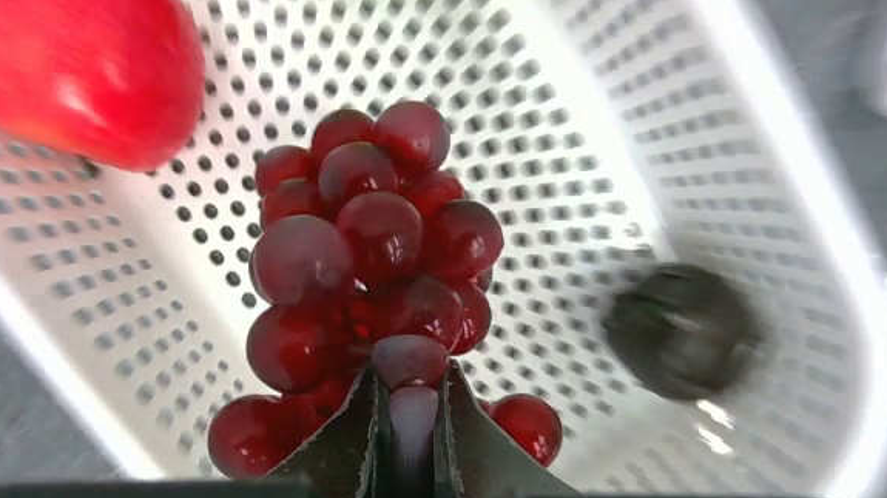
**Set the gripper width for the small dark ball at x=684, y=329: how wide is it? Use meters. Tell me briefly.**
roughly 0.056 m

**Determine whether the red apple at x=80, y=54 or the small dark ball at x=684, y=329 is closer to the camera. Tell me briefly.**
The red apple.

